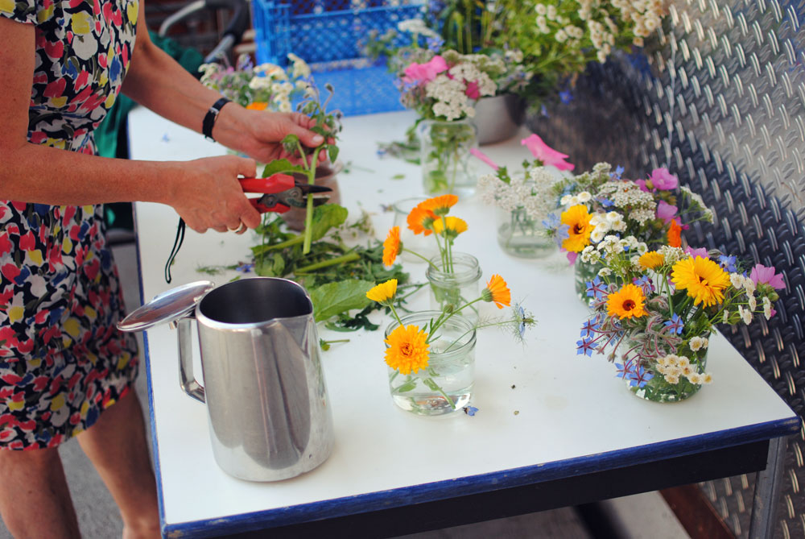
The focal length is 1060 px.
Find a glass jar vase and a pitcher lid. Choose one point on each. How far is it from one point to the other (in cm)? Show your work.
Glass jar vase: pixel (439, 369), depth ≈ 107.2 cm
Pitcher lid: pixel (166, 306), depth ≈ 99.6 cm
Difference in the image plane ≈ 26.8 cm
Depth difference = 107.2 - 99.6 = 7.6 cm
Straight-line distance = sqrt(difference in the image plane^2 + depth difference^2) = sqrt(26.8^2 + 7.6^2) = 27.9 cm
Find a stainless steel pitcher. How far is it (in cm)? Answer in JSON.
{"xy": [252, 372], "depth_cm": 95.9}
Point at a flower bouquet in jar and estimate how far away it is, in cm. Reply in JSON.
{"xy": [668, 312], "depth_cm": 105.2}
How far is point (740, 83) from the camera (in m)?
1.305
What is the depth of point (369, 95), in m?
1.918
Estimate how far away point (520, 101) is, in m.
1.750
